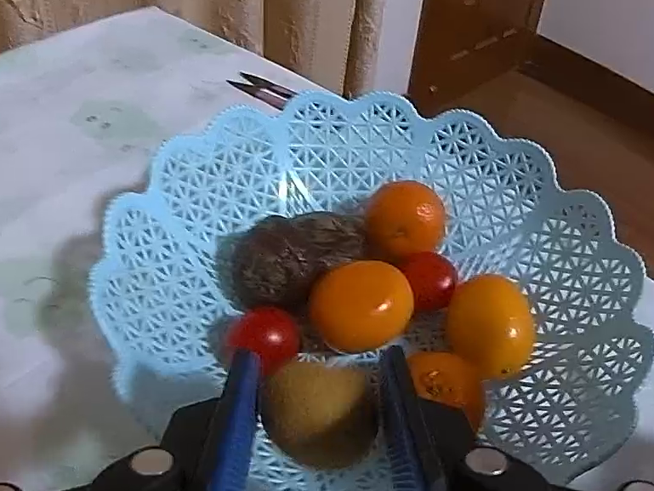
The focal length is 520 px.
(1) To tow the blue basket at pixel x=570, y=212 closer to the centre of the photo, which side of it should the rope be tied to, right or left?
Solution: left
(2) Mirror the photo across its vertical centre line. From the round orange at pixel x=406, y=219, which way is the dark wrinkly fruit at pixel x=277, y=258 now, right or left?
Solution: right
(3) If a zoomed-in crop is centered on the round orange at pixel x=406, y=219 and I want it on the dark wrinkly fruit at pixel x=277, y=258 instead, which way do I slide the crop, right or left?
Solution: left
